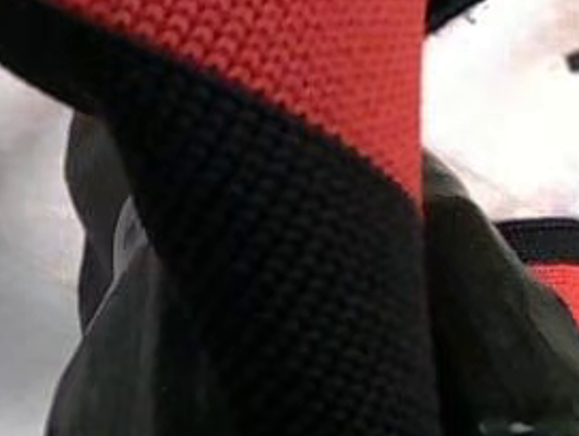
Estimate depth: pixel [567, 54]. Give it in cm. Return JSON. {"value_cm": 101.8}
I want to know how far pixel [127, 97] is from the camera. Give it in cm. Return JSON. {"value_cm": 5.5}
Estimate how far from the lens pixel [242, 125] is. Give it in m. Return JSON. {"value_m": 0.054}
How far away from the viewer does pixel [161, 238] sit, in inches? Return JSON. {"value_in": 2.3}
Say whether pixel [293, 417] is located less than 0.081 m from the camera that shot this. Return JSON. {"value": true}
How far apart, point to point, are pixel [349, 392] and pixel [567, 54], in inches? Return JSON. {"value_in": 40.7}
